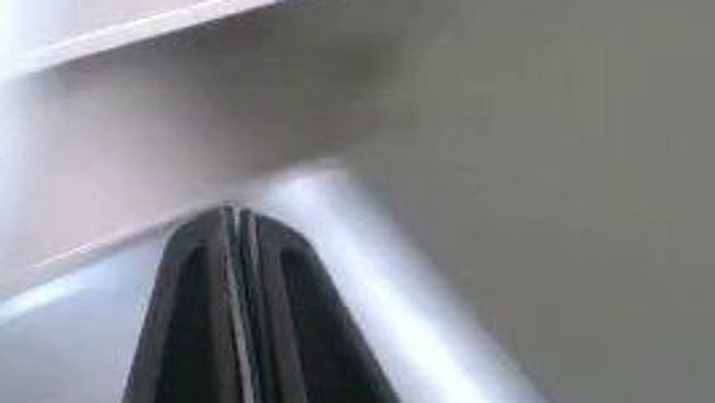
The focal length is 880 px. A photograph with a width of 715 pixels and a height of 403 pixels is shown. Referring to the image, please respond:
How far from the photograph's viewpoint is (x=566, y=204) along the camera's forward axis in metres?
0.76

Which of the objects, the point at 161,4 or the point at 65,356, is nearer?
the point at 161,4

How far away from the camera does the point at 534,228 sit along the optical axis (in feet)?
2.59

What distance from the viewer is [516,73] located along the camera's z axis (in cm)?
73.2

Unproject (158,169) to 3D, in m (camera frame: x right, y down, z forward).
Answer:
(-0.191, -0.031, 0.821)

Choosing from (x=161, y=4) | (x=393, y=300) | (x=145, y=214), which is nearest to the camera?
(x=161, y=4)

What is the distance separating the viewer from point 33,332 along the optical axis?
791 mm

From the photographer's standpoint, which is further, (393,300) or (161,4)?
(393,300)

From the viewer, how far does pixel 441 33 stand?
76.2 cm

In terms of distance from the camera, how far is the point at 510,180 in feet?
2.56

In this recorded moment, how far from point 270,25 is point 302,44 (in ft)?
0.16

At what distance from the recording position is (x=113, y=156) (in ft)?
2.64

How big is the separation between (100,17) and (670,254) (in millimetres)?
471

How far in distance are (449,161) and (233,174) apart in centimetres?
20.3

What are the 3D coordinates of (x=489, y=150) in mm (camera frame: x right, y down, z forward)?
(106, -41, 781)

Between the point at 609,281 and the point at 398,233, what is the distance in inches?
8.42

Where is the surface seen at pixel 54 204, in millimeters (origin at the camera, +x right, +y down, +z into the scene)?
(-270, 1, 746)

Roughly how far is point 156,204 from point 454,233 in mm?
282

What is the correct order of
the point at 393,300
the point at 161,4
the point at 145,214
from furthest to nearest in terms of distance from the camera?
the point at 393,300, the point at 145,214, the point at 161,4

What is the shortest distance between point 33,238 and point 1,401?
16.1 cm

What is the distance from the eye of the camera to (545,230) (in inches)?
30.79

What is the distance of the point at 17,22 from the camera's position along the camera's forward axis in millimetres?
387
